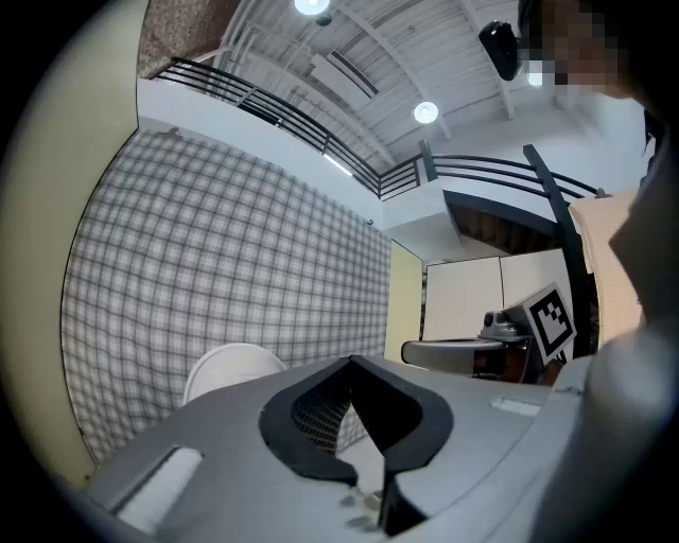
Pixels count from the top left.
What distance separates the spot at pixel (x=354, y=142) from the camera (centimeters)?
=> Around 274.0 cm
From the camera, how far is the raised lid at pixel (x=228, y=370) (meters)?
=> Around 0.343 m
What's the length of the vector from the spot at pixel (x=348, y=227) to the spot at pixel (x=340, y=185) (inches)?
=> Around 38.9 in
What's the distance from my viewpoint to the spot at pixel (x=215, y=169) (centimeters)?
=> Around 52.3 cm
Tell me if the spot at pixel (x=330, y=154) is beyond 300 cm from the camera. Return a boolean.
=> False
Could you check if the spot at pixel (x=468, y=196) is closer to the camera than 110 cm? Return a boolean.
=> False
